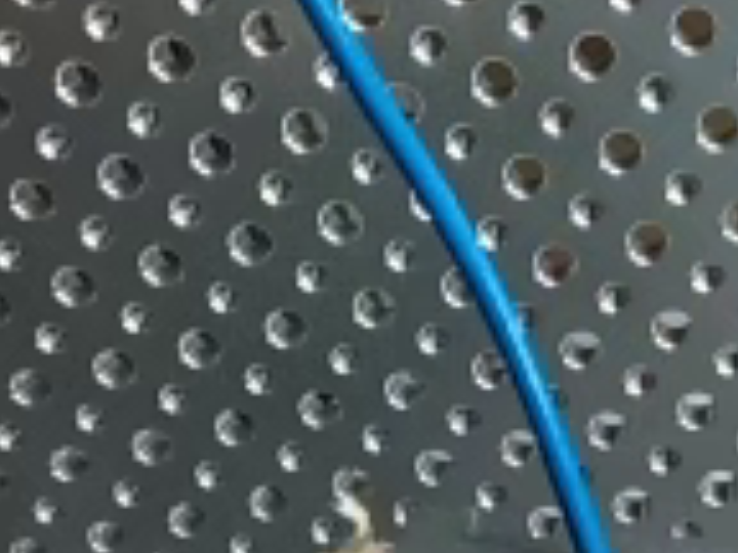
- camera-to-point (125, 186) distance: 33.3 cm
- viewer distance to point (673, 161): 30.2 cm
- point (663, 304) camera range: 31.5 cm
